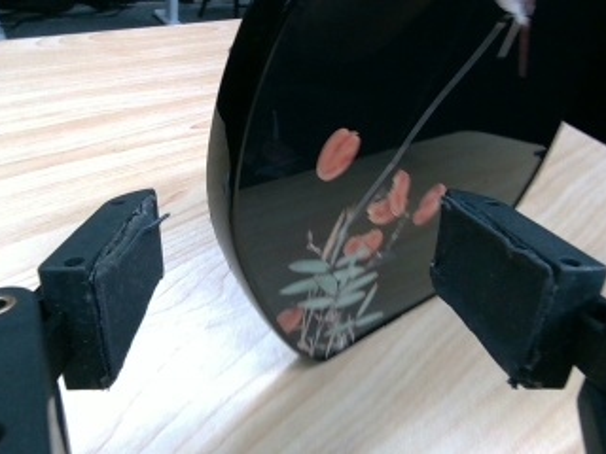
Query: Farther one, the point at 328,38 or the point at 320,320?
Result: the point at 320,320
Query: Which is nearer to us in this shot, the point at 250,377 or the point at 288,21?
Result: the point at 288,21
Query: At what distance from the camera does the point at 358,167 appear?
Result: approx. 140 millimetres
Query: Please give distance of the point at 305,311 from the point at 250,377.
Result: approx. 49 millimetres
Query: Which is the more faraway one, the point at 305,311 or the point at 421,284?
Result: the point at 421,284
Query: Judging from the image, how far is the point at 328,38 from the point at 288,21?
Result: approx. 15 millimetres
